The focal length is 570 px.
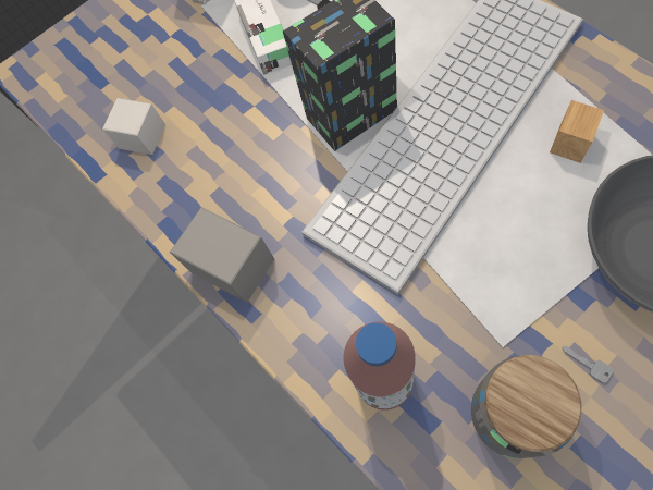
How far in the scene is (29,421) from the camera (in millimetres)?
1415

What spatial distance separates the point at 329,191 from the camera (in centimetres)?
67.5

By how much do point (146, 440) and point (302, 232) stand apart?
941 millimetres

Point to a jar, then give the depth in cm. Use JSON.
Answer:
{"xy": [526, 407], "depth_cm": 46.6}

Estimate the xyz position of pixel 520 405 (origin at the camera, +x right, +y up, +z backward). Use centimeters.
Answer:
(16.2, -13.4, -46.8)

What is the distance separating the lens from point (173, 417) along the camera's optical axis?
54.07 inches

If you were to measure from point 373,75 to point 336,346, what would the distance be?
294mm

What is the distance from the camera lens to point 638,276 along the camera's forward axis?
58.3cm

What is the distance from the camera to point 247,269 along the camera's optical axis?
23.43 inches

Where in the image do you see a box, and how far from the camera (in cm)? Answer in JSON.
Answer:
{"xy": [345, 65], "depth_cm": 57.2}

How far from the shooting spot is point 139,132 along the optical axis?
68.7cm

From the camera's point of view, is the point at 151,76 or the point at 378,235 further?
the point at 151,76

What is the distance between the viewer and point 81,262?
5.111ft

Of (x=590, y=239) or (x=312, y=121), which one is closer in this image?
(x=590, y=239)

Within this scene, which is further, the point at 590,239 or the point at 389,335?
the point at 590,239

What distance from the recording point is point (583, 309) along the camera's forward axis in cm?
58.4

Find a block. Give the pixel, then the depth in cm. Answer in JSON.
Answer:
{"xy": [223, 254], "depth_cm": 58.7}

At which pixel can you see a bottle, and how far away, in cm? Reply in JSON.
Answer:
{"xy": [380, 367], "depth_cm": 43.2}

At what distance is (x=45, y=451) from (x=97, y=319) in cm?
32.2

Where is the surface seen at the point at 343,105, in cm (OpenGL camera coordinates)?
(1.9, 15.3, -62.4)

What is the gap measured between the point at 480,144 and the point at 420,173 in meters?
0.080
